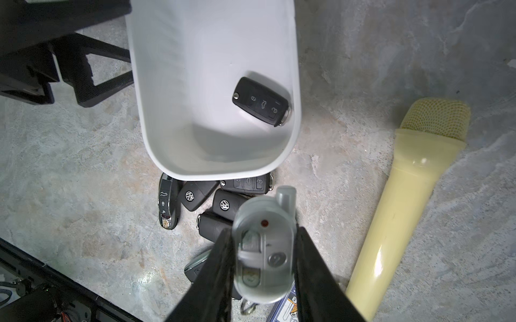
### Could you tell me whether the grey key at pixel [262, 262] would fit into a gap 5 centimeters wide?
Yep

